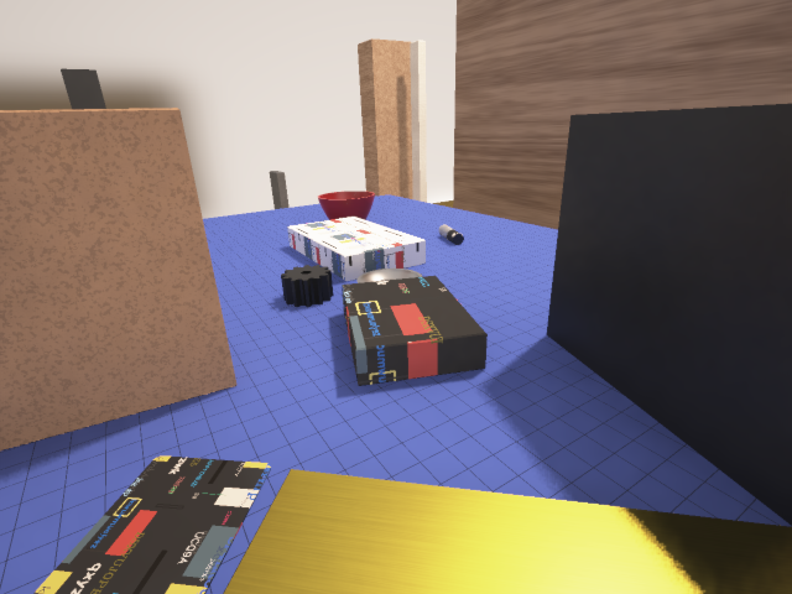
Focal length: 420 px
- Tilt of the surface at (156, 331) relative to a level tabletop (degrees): 90
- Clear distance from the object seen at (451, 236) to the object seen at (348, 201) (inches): 5
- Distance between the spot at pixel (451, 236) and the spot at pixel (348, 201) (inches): 6
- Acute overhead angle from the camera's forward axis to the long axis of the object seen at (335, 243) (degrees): 31
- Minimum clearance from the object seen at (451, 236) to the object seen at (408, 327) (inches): 7
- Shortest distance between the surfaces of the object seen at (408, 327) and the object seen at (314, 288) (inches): 1
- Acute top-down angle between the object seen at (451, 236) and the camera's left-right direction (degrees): 76
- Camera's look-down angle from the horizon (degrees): 22
